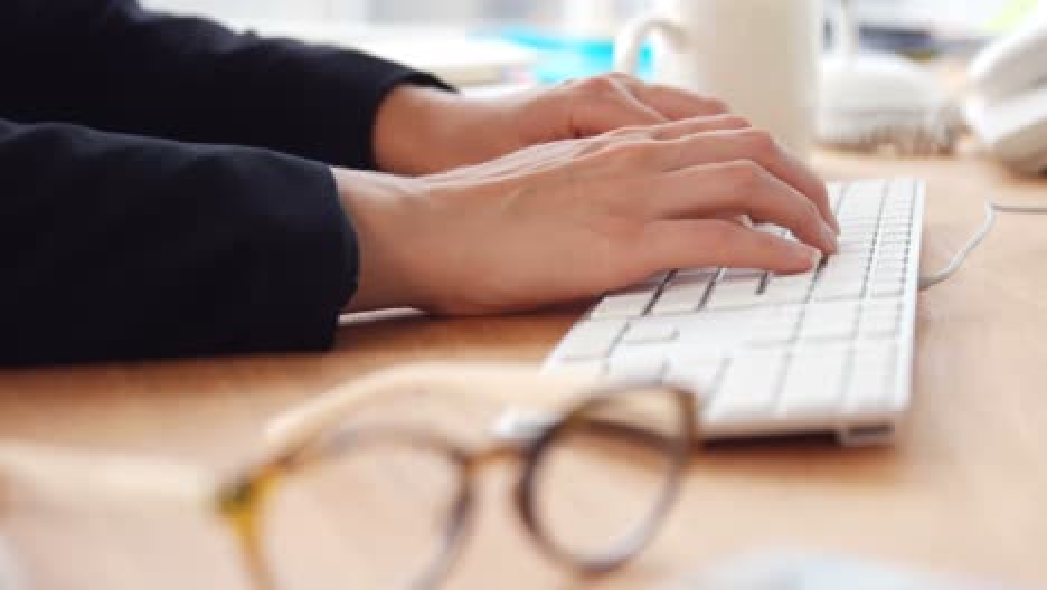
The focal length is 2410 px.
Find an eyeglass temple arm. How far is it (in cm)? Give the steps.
Location: (421, 383)
Edges: (269, 423), (589, 381)
Span in pixels = sqrt((589 - 269)^2 + (423 - 381)^2) = 323 px
True span ≈ 8.9 cm
Depth = focal length * true span / span in pixels = 2410 * 8.9 / 323 = 66.4 cm
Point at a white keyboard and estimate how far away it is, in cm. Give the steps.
Location: (779, 331)
Edges: (546, 367), (913, 300)
Span in pixels = sqrt((913 - 546)^2 + (367 - 300)^2) = 373 px
True span ≈ 12.2 cm
Depth = focal length * true span / span in pixels = 2410 * 12.2 / 373 = 78.8 cm
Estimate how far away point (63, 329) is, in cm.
83.2
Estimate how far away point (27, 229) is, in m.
0.825
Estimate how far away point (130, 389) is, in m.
0.810
